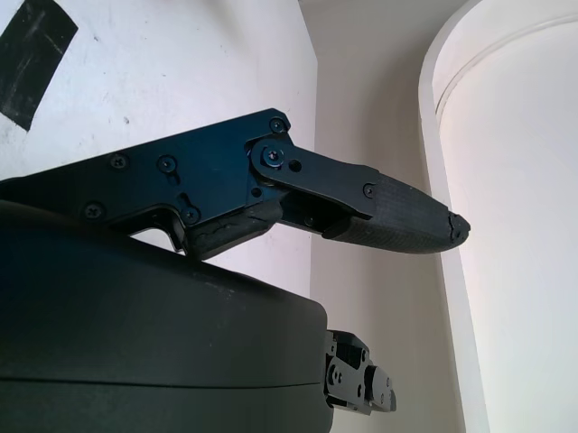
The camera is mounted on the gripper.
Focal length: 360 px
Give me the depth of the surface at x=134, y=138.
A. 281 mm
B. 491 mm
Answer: A.
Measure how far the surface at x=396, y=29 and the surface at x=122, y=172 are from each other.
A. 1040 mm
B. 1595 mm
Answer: A.
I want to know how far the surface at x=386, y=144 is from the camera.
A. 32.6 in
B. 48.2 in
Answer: A.
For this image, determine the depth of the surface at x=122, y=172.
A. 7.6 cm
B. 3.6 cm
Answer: A.
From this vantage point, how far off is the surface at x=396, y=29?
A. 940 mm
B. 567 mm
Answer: A.
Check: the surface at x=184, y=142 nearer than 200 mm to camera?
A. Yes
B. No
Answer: A.
